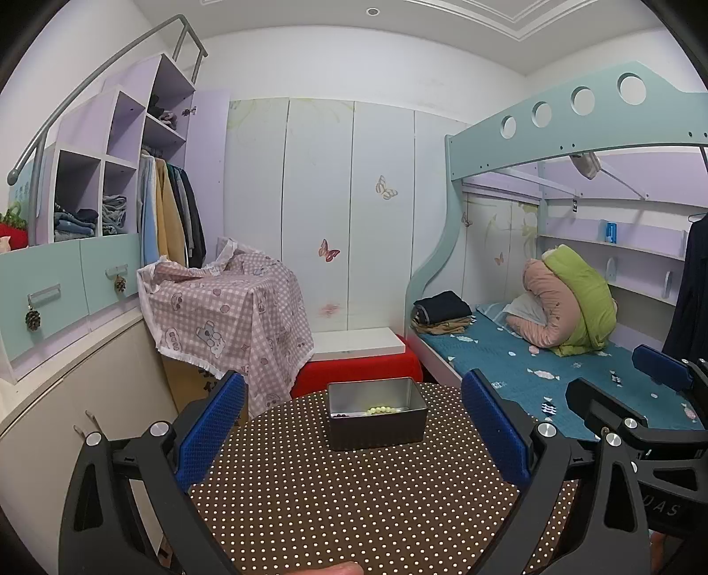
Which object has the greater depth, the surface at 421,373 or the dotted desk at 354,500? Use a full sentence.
Ranking the surface at 421,373 and the dotted desk at 354,500 by depth, the farther comes out as the surface at 421,373.
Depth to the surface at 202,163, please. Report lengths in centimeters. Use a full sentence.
The estimated depth of the surface at 202,163 from the camera is 125.5 cm.
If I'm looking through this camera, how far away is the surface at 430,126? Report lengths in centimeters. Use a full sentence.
The estimated depth of the surface at 430,126 from the camera is 152.2 cm.
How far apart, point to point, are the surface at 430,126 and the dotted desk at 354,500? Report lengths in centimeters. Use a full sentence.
The distance of the surface at 430,126 from the dotted desk at 354,500 is about 193.0 cm.
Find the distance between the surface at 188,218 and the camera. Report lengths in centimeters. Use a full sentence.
The distance between the lens and the surface at 188,218 is 115.4 cm.
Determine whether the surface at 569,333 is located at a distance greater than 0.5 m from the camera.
Yes
